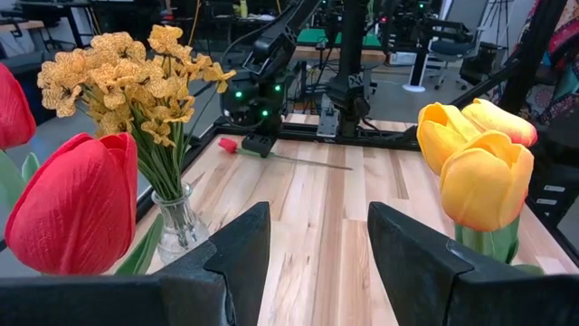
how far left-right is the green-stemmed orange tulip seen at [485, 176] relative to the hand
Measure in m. right by 0.059
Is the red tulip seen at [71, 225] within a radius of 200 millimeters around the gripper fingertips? yes
